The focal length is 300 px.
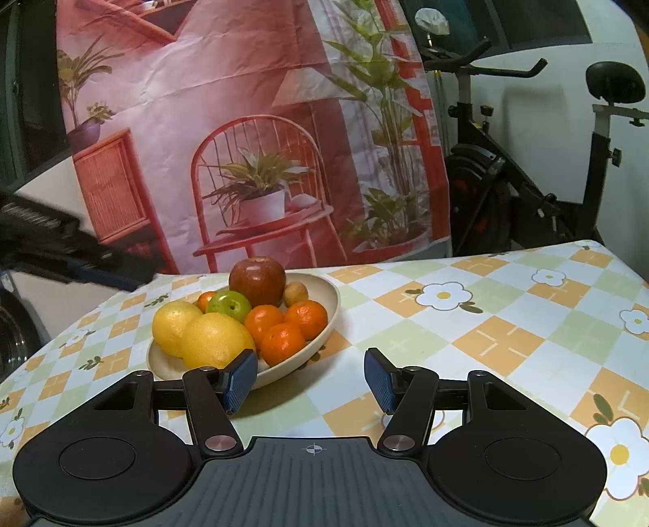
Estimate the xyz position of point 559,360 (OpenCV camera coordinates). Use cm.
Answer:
(17.2, 5.4, 15.2)

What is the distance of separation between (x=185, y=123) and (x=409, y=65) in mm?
810

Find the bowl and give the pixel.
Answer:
(331, 314)

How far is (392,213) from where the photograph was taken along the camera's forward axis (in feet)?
3.410

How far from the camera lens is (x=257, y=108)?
2.560 ft

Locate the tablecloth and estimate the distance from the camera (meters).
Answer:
(507, 337), 0.194 meters

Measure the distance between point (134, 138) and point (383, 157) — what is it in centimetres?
80.4

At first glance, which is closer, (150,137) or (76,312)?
(150,137)

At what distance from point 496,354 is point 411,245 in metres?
0.978

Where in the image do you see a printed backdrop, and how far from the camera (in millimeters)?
[252,122], 789 millimeters

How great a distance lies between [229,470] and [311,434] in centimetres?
13.5

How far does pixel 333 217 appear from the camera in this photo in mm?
975

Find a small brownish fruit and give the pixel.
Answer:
(295, 294)

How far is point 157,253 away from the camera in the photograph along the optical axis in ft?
2.684

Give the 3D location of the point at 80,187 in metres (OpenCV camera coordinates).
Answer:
(-0.680, -0.286, 0.672)

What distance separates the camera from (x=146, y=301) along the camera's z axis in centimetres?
47.7

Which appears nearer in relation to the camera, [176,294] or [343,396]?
[343,396]

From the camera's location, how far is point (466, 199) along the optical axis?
1075 mm

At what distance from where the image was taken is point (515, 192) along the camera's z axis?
887mm

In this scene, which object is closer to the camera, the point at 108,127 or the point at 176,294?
the point at 176,294

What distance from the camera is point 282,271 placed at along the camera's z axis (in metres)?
0.318
